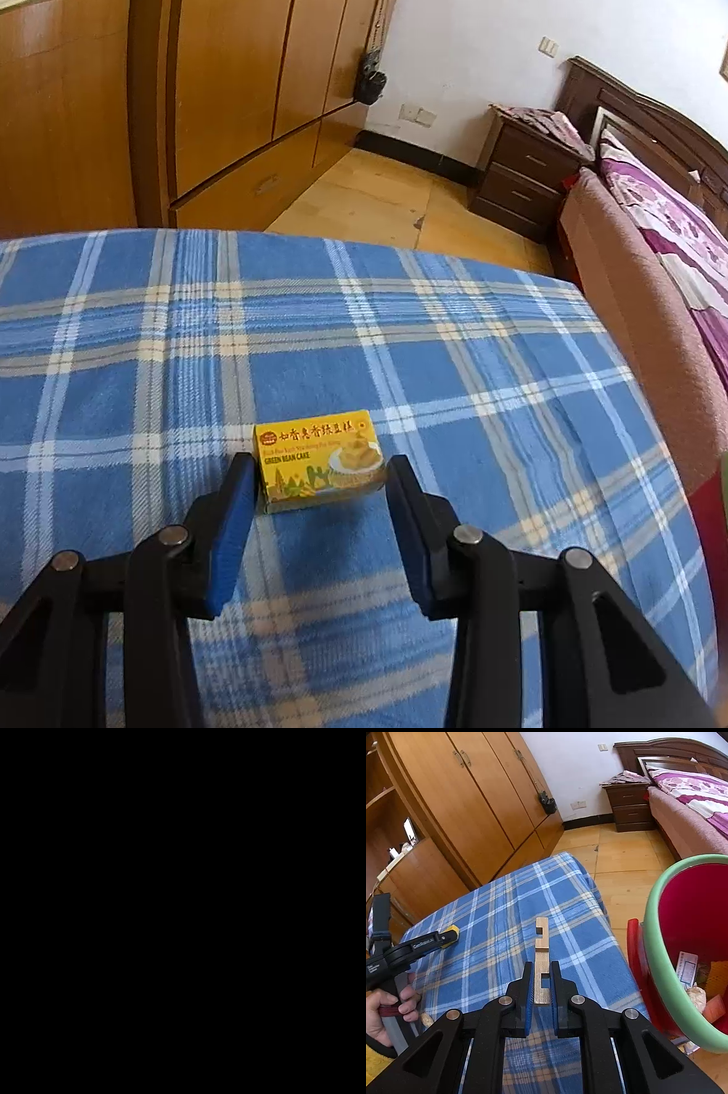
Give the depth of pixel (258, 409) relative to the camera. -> ~0.146 m
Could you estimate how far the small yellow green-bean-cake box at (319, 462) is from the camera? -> ~0.113 m
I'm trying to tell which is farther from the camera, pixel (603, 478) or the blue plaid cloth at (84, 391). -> pixel (603, 478)
